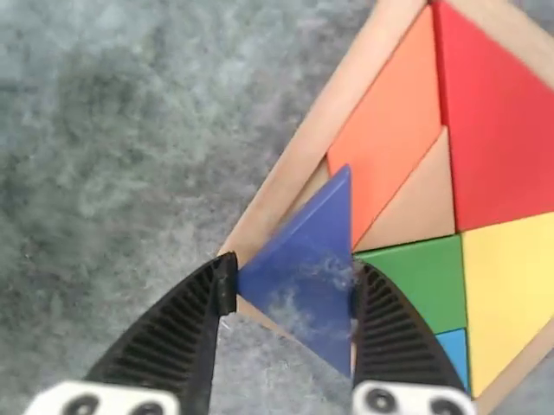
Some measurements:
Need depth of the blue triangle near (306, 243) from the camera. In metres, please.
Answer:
0.113 m
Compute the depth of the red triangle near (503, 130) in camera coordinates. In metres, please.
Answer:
0.122 m
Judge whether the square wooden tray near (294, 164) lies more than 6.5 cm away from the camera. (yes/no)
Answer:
yes
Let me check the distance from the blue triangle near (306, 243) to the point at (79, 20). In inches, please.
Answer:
3.7 in
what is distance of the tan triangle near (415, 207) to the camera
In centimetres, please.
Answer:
12.8 cm
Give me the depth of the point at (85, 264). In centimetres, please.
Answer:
13.8 cm
